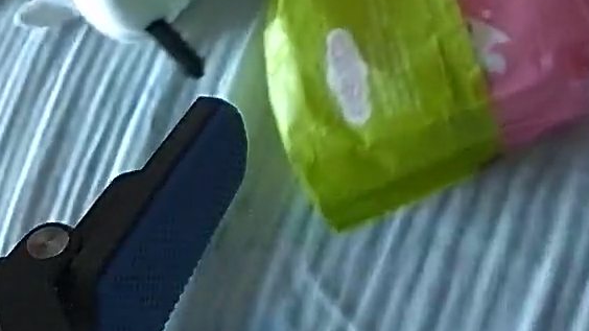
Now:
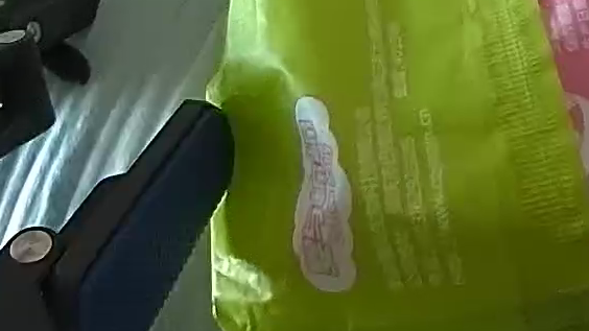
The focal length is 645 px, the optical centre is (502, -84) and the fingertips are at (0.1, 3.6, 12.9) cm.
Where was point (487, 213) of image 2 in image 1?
[430, 71]
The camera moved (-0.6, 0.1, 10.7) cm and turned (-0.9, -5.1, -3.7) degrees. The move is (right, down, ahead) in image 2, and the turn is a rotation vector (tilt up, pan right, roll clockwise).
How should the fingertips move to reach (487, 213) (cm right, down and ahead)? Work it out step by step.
Same point in image 1: (430, 71)
Lens distortion: too large to triangulate
Estimated depth ≈ 8.2 cm
Right of the camera ≈ -0.2 cm
Down from the camera ≈ 4.1 cm
Offset = (right, down, depth) - fingertips = (-0.2, 4.1, 8.2) - (0.1, 3.6, 12.9) = (-0.3, 0.5, -4.7) cm
Would closing now pinch that exact spot? maybe
